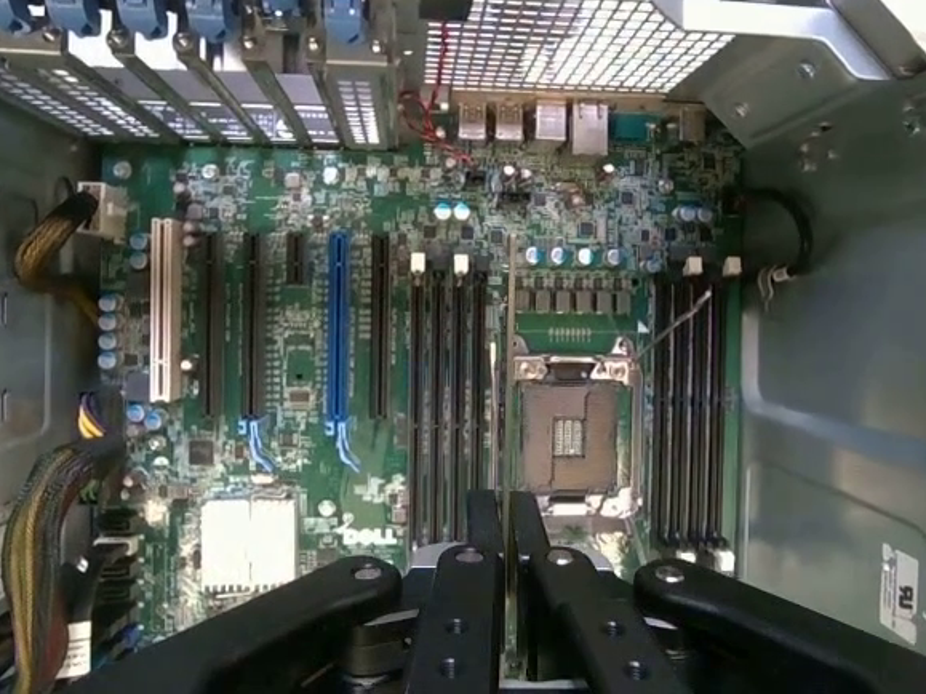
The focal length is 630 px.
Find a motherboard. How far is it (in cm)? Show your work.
Location: (349, 341)
Opposite edges: (123, 394), (736, 359)
Apparent size = √((736 − 123)² + (394 − 359)²) = 614 px
True size ≈ 30.7 cm
Distance = focal length × true size ÷ apparent size = 630 × 30.7 ÷ 614 = 31.5 cm
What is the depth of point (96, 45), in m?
0.200
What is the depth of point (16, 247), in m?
0.252
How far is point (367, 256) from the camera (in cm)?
31.3
